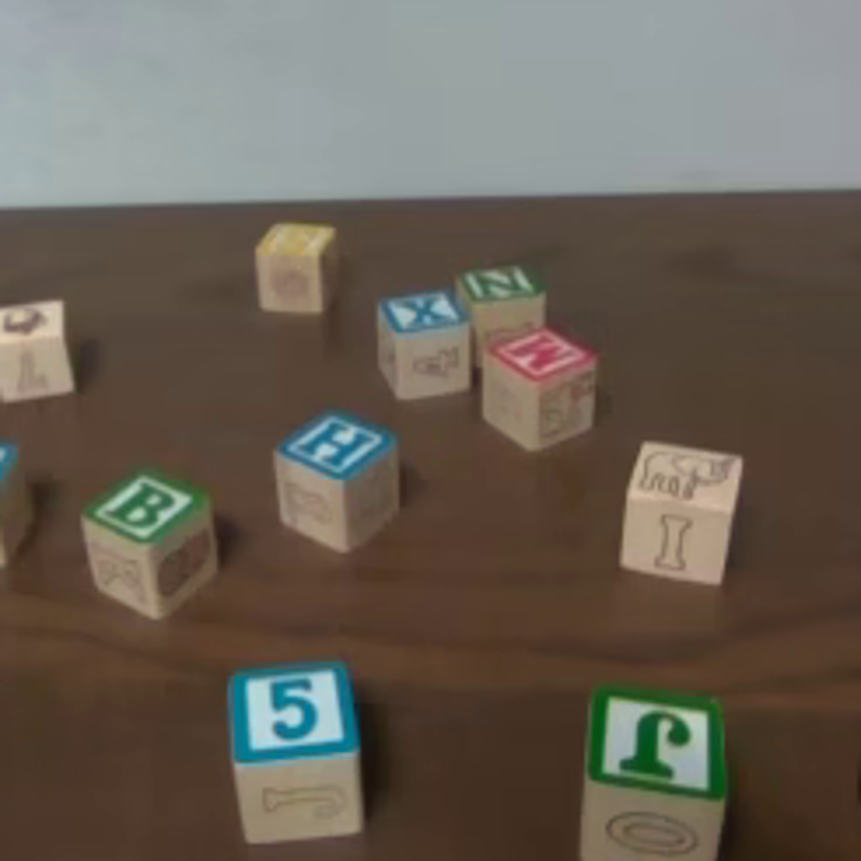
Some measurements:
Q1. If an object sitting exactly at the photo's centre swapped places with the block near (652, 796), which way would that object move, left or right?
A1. Right.

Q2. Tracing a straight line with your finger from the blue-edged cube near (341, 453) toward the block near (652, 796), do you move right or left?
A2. Right.

